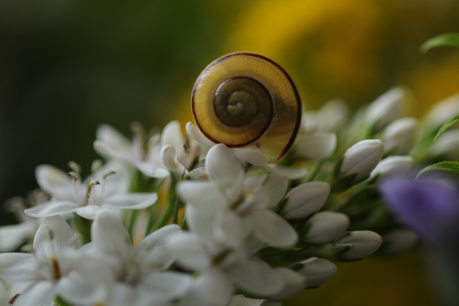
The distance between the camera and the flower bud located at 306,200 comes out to 8.0 cm.
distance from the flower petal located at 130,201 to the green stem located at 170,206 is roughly 0.4 cm
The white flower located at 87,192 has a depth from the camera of 8.6 cm.
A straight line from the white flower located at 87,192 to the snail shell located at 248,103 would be 2.1 cm long.
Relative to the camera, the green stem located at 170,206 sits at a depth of 8.6 cm.
